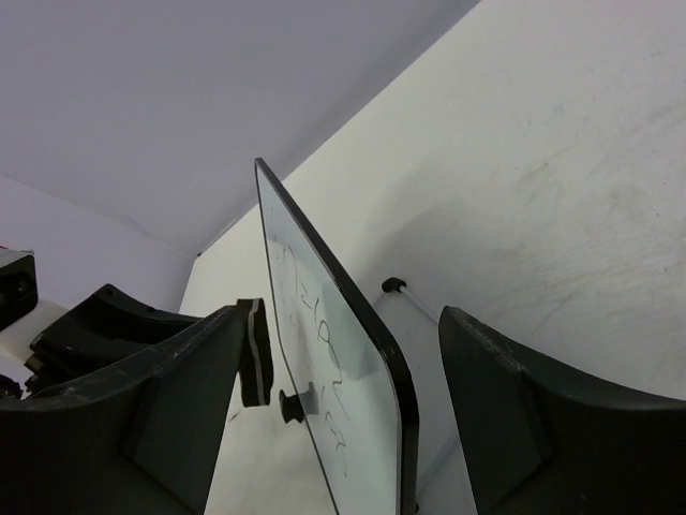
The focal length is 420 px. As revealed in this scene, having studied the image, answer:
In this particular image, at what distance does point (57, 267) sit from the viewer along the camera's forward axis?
2.873 feet

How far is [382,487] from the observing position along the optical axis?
164mm

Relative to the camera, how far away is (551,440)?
0.222 ft

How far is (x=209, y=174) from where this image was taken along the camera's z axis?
0.841 metres

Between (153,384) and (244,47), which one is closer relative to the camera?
(153,384)

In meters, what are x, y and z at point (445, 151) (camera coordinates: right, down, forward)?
(0.104, -0.103, 0.419)

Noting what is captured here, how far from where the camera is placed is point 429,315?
0.342 metres

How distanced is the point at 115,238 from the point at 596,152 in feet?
3.230

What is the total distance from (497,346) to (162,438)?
0.078 m

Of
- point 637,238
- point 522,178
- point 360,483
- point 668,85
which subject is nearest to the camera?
point 360,483

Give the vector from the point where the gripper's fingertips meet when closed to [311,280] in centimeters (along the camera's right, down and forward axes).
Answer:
(-1.2, -0.6, 7.3)

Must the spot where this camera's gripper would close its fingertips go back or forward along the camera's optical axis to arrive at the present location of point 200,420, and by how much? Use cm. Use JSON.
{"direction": "back", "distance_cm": 4.0}

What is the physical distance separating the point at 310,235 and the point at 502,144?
0.757ft

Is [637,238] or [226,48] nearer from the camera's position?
[637,238]

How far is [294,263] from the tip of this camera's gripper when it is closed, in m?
0.120

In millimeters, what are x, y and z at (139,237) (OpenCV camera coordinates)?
(-486, -44, 1016)

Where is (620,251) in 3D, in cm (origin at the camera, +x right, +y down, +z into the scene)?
(16.2, -0.3, 24.3)

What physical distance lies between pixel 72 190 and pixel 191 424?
97.9 centimetres

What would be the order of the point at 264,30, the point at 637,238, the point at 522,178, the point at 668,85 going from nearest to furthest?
the point at 637,238 < the point at 668,85 < the point at 522,178 < the point at 264,30

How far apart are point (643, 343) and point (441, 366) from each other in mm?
132

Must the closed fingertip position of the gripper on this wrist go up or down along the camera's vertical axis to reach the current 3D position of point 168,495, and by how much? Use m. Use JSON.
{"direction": "down", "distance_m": 0.032}

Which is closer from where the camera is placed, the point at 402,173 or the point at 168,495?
the point at 168,495

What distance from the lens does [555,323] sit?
0.255m

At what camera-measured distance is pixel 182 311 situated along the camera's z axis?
94.6cm

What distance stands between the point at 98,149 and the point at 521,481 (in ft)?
2.950

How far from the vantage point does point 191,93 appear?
0.675m

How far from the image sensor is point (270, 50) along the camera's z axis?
601mm
